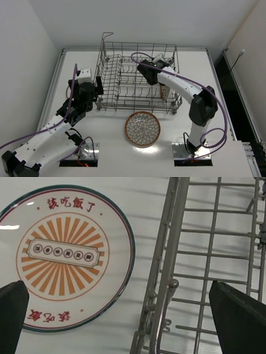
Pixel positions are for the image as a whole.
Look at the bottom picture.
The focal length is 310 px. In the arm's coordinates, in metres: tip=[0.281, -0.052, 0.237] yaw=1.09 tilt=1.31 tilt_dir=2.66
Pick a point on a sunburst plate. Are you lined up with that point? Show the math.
Sunburst plate: at (57, 258)
Spot straight below the gripper: (127, 351)
Error right in the picture ≈ -0.088 m
Error up in the picture ≈ 0.114 m
Picture right, in the arm's axes = (cos(yaw), sin(yaw)) = (cos(1.09), sin(1.09)) = (0.462, 0.887)
Picture up, in the arm's axes = (-sin(yaw), cos(yaw)) = (-0.887, 0.462)
Move = error right × picture right + error up × picture up = -0.088 × (0.462, 0.887) + 0.114 × (-0.887, 0.462) = (-0.142, -0.025) m
New position = tip + move = (0.281, -0.052) + (-0.142, -0.025) = (0.139, -0.077) m
Distance to move = √((-0.142)² + (-0.025)²) = 0.144 m
Lined up (within 0.02 m)? 0.144 ≥ 0.02, so no
